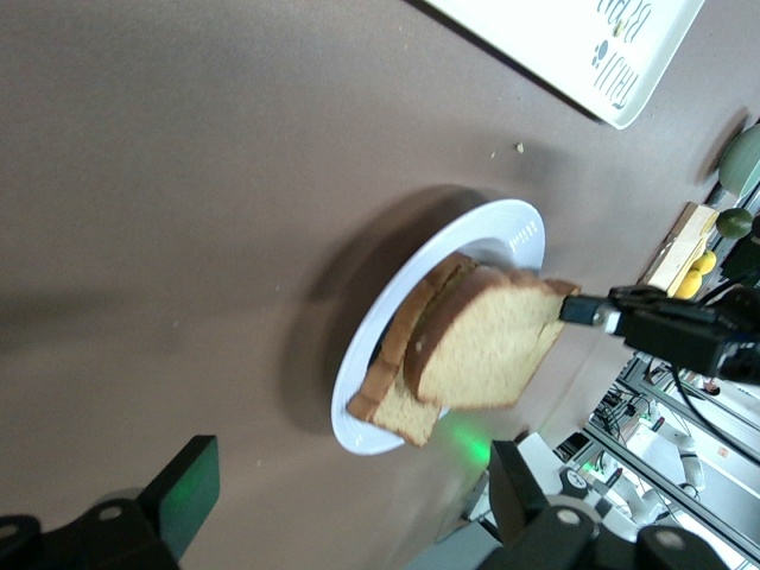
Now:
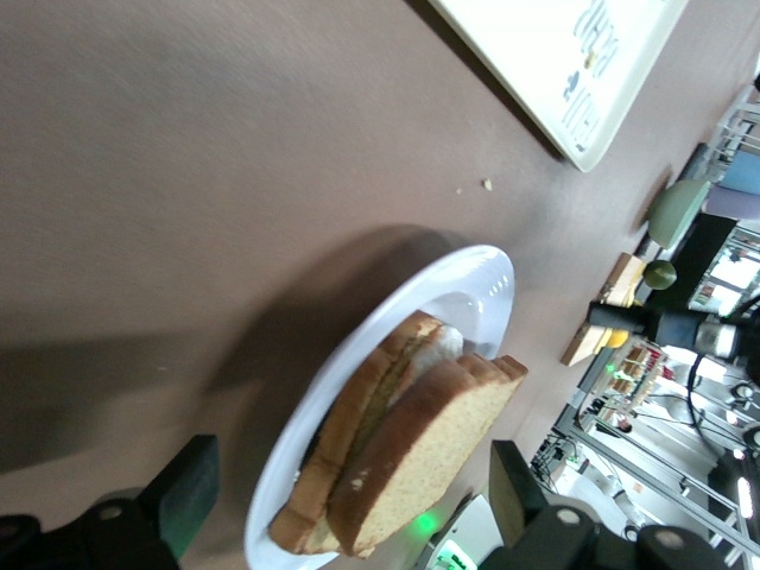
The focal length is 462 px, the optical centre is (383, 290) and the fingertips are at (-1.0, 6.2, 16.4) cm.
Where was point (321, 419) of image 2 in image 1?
[381, 333]
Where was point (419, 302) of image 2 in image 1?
[457, 245]
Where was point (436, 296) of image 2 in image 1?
[471, 240]
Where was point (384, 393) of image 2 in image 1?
[429, 315]
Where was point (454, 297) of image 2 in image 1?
[488, 241]
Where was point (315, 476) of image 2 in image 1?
[378, 372]
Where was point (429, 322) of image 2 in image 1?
[467, 262]
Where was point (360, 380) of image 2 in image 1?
[410, 305]
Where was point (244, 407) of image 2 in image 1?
[327, 322]
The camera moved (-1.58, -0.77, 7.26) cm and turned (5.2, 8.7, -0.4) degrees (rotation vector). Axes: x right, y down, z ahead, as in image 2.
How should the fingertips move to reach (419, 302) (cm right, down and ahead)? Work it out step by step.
Match in image 1: (457, 245)
Lens distortion: small
Corrected for the turn = (457, 245) rotated by (-5.2, -8.7, 0.4) degrees = (386, 288)
Shift in x = 386 - 419 = -33 px
Pixels from centre = 386 - 383 = 3 px
Depth = (focal length * move right - pixels from centre * move ahead) / shift = (462 * (-1.58) - 3 * 7.26) / (-33) = (-729.96 - 21.78) / (-33) = -751.74 / (-33) = 22.8 cm
Right of the camera = (x - centre x) * depth / focal length = (419 - 383) * 22.8 / 462 = 1.8 cm
Down from the camera = (y - centre y) * depth / focal length = (302 - 290) * 22.8 / 462 = 0.6 cm
From the fingertips = (right, down, depth) - fingertips = (1.8, 0.6, 22.8) - (-1.0, 6.2, 16.4) = (2.8, -5.6, 6.4) cm
Between the fingers? no
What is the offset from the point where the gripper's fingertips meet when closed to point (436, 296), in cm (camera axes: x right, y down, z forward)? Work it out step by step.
Match in image 1: (471, 240)
Lens distortion: small
Corrected for the turn = (471, 240) rotated by (-5.2, -8.7, 0.4) degrees = (400, 283)
Shift in x = 400 - 436 = -36 px
Pixels from centre = 400 - 383 = 17 px
Depth = (focal length * move right - pixels from centre * move ahead) / shift = (462 * (-1.58) - 17 * 7.26) / (-36) = (-729.96 - 123.42) / (-36) = -853.38 / (-36) = 23.7 cm
Right of the camera = (x - centre x) * depth / focal length = (436 - 383) * 23.7 / 462 = 2.7 cm
Down from the camera = (y - centre y) * depth / focal length = (296 - 290) * 23.7 / 462 = 0.3 cm
From the fingertips = (right, down, depth) - fingertips = (2.7, 0.3, 23.7) - (-1.0, 6.2, 16.4) = (3.7, -5.9, 7.3) cm
Between the fingers? no
